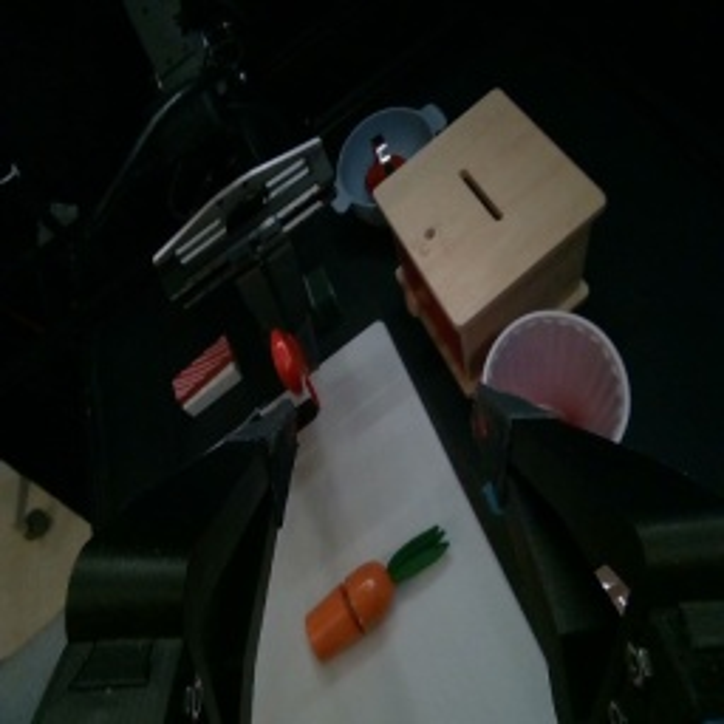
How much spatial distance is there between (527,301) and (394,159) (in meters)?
0.21

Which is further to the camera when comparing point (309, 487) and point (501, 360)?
point (309, 487)

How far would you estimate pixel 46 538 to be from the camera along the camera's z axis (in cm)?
167.9

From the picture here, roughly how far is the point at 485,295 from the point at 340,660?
273 mm

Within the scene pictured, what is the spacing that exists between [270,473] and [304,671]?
0.35 metres

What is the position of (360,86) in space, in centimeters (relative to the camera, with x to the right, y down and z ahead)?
(0.1, -30.4, 64.7)

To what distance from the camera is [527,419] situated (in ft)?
0.37

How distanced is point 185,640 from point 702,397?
46.0 centimetres

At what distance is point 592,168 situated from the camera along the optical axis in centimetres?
50.5

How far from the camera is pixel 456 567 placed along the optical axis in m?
0.40

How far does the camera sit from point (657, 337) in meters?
0.42

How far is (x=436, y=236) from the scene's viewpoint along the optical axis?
39.8cm

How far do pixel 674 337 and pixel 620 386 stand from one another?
15.8cm

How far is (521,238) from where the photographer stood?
371 mm

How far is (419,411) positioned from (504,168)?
7.61 inches

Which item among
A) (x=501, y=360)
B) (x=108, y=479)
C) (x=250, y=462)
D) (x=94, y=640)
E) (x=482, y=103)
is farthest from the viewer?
(x=108, y=479)

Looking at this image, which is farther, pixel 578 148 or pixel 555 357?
pixel 578 148

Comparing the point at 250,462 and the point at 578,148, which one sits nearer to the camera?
the point at 250,462

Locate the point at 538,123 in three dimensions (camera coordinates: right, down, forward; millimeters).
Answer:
(223, -226, 551)

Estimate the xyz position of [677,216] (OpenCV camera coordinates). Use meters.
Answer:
(0.328, -0.114, 0.454)

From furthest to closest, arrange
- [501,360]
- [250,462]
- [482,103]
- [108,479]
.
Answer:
[108,479] > [482,103] > [501,360] > [250,462]

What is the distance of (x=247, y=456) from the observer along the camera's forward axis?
105 millimetres

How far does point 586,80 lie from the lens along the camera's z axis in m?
0.55
